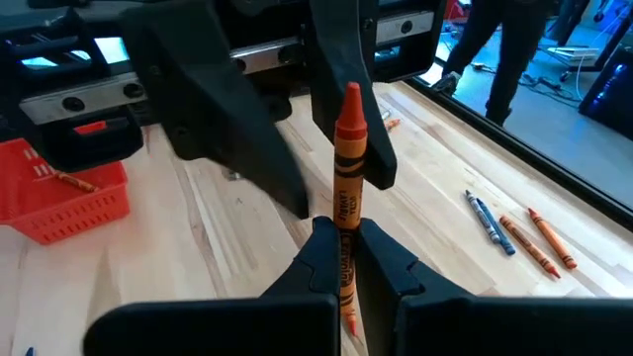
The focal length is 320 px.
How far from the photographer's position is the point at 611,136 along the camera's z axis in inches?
91.55

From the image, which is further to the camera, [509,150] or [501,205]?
[509,150]

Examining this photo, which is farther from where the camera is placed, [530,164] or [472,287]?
[530,164]

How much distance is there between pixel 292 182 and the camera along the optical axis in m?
0.08

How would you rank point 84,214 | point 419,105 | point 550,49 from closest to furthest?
1. point 84,214
2. point 419,105
3. point 550,49

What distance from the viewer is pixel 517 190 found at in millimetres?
470

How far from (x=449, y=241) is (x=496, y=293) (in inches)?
2.92

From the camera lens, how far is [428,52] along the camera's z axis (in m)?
0.17

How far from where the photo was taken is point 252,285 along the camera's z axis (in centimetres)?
33.2

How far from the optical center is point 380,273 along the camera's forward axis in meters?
0.07

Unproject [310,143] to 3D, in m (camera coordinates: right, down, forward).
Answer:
(-0.021, -0.055, 0.525)

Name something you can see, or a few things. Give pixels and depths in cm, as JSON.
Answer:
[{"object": "red-orange crayon", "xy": [345, 157], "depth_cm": 8.4}]

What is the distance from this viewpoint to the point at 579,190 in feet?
1.53

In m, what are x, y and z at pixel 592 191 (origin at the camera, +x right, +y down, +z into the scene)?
(0.387, 0.020, 0.455)

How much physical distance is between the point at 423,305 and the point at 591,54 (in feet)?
13.08

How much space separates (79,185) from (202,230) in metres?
0.18

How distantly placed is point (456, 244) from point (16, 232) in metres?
0.51

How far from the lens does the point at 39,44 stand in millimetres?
102
